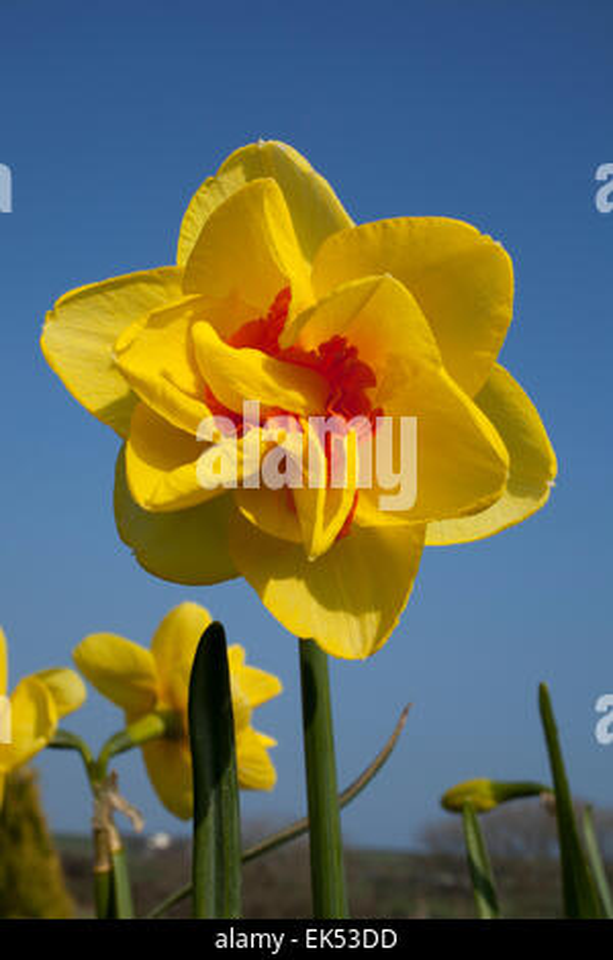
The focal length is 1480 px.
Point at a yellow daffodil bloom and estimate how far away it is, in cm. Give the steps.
Pixel: (305, 364)
Endpoints: (129, 274), (497, 532)
Size in the image = √((497 - 129)² + (532 - 274)²) = 449 px
Physical size ≈ 8.6 cm
Depth = focal length × physical size / size in the image = 1480 × 8.6 / 449 = 28.3 cm
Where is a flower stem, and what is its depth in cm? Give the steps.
Pixel: (321, 787)
Endpoints: (311, 640), (332, 918)
Size in the image = √((332 - 311)² + (918 - 640)²) = 279 px
Physical size ≈ 5.1 cm
Depth = focal length × physical size / size in the image = 1480 × 5.1 / 279 = 27.1 cm
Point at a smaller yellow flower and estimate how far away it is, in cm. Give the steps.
Pixel: (170, 693)
Endpoints: (113, 634), (264, 789)
Size in the image = √((264 - 113)² + (789 - 634)²) = 216 px
Physical size ≈ 6.8 cm
Depth = focal length × physical size / size in the image = 1480 × 6.8 / 216 = 46.6 cm
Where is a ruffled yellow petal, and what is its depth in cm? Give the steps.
Pixel: (415, 395)
Endpoints: (354, 282), (462, 513)
Size in the image = √((462 - 354)² + (513 - 282)²) = 255 px
Physical size ≈ 4.8 cm
Depth = focal length × physical size / size in the image = 1480 × 4.8 / 255 = 27.9 cm
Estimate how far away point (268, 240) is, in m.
0.283
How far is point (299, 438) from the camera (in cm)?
27.4
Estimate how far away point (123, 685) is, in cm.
47.5
